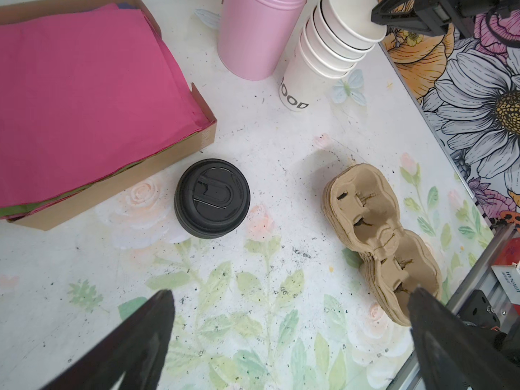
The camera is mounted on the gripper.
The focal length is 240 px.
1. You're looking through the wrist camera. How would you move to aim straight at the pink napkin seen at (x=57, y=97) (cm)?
left by 25.7, then up by 3.4
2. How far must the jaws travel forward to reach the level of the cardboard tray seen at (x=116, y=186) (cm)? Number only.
17.2
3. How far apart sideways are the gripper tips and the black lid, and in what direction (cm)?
left by 9.8
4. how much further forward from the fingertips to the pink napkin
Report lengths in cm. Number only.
20.4
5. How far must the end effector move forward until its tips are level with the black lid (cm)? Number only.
18.3
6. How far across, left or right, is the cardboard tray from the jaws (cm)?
left by 19.9
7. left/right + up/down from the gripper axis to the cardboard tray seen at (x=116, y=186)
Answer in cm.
left by 19.9, then down by 5.2
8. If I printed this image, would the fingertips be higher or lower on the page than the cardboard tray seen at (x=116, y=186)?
lower
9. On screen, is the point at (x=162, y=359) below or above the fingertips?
below
